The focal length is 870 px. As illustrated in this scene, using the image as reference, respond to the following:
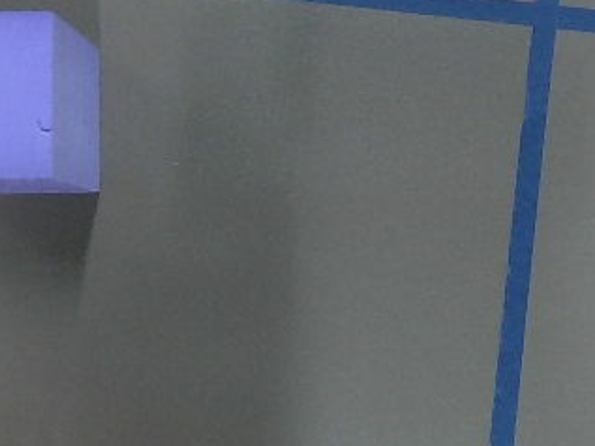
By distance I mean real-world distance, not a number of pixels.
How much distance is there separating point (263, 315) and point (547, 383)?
0.121m

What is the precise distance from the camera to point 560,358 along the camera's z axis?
358 mm

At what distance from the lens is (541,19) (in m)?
0.362

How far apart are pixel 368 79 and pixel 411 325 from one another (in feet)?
0.345

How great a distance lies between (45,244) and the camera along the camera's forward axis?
1.211ft

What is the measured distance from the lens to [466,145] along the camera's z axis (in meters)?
0.362

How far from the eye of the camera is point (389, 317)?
0.362 metres

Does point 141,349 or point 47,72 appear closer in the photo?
point 47,72

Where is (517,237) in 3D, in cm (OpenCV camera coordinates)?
(9.2, 0.6, 36.0)

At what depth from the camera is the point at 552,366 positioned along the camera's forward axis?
0.358 meters

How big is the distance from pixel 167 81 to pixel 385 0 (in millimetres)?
99

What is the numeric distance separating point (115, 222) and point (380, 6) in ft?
0.474

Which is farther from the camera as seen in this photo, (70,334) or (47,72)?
(70,334)

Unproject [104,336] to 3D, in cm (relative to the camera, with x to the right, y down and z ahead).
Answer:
(-8.0, 4.7, 36.7)

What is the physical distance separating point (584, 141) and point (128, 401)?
0.220 m

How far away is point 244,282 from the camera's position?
0.365 meters

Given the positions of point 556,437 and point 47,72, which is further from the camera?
point 556,437

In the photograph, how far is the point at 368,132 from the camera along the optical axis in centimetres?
36.4

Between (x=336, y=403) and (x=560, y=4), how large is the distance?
19.4cm

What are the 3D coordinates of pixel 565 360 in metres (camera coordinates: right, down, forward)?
(0.112, 0.058, 0.358)

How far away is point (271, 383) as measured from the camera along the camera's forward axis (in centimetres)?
36.3
